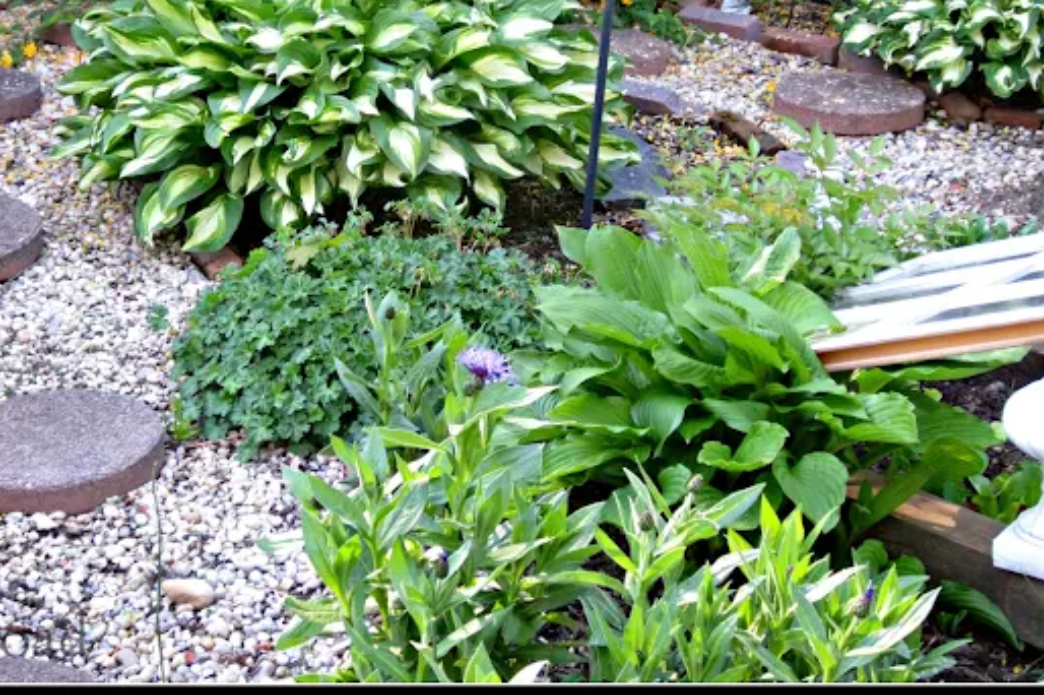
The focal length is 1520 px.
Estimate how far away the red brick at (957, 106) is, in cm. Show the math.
Edges: (939, 107), (981, 107)
Physical size ~ 14.5 cm
Apparent size = 981 - 939 = 42 px
Distance from the camera = focal length * physical size / apparent size = 1520 * 14.5 / 42 = 524.8 cm
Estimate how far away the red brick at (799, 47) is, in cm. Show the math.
Edges: (761, 35), (837, 52)
Physical size ~ 30.4 cm
Apparent size = sqrt((837 - 761)**2 + (52 - 35)**2) = 78 px
Distance from the camera = focal length * physical size / apparent size = 1520 * 30.4 / 78 = 592.4 cm
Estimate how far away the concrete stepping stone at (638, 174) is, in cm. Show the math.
Edges: (622, 127), (622, 205)
Physical size ~ 23.1 cm
Apparent size = 205 - 127 = 78 px
Distance from the camera = focal length * physical size / apparent size = 1520 * 23.1 / 78 = 450.2 cm
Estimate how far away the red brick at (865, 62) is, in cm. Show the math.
Edges: (837, 56), (895, 73)
Physical size ~ 22.4 cm
Apparent size = sqrt((895 - 837)**2 + (73 - 56)**2) = 60 px
Distance from the camera = focal length * physical size / apparent size = 1520 * 22.4 / 60 = 567.5 cm
